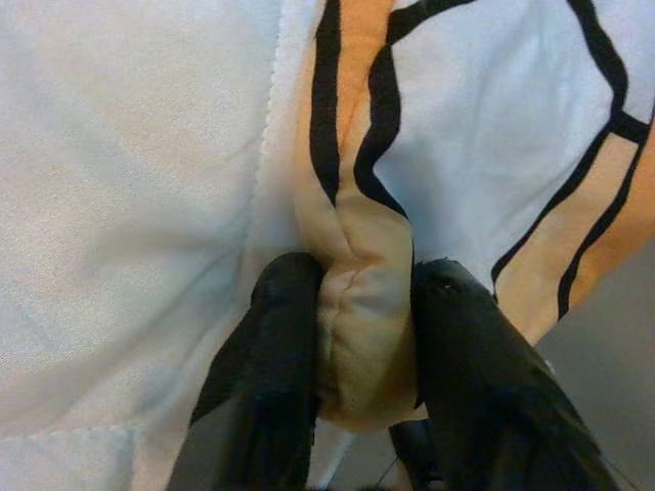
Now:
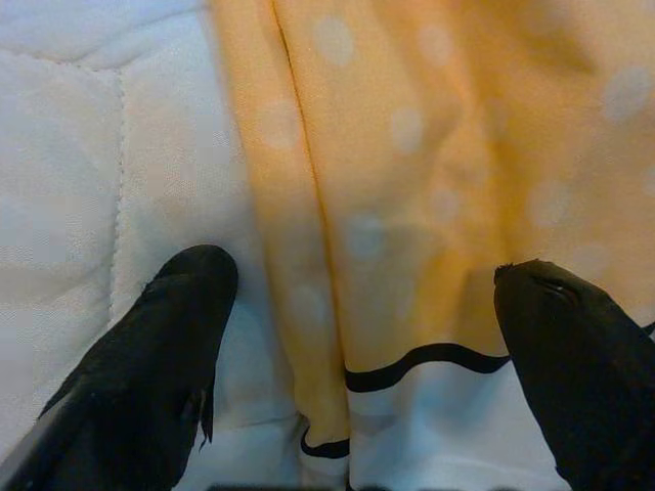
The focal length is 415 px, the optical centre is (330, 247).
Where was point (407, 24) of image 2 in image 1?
out of view
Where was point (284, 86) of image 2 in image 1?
out of view
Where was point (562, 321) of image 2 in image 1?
on the gripper
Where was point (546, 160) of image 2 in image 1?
out of view
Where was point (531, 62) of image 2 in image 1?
out of view
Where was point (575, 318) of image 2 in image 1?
on the gripper
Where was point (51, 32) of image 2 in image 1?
out of view
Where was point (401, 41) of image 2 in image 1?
out of view
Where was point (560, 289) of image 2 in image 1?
on the gripper
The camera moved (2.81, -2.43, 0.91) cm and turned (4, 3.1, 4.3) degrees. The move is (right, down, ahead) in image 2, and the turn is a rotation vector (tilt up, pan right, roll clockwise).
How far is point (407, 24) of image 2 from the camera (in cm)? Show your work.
Match in image 1: out of view, so can't triangulate
Estimated depth: about 8.9 cm
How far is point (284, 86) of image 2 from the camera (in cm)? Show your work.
Match in image 1: out of view, so can't triangulate
Estimated depth: about 9.0 cm
